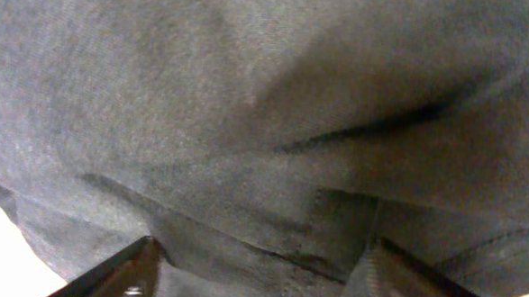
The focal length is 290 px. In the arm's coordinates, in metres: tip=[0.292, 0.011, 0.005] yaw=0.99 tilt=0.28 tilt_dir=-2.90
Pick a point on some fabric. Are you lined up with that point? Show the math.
Fabric: pixel (210, 115)
Spot straight below the gripper: (266, 241)
Gap right in the image ≈ -0.011 m
Gap up in the image ≈ 0.046 m
Image right, in the arm's axes = (cos(yaw), sin(yaw)) = (cos(0.99), sin(0.99)) = (0.549, 0.836)
Image up, in the arm's axes = (-sin(yaw), cos(yaw)) = (-0.836, 0.549)
Move = gap right × image right + gap up × image up = -0.011 × (0.549, 0.836) + 0.046 × (-0.836, 0.549) = (-0.044, 0.016) m
New position = tip + move = (0.292, 0.011) + (-0.044, 0.016) = (0.248, 0.027) m
Length of the move = √((-0.044)² + 0.016²) = 0.047 m
Lined up (within 0.02 m)? 0.047 ≥ 0.02, so no
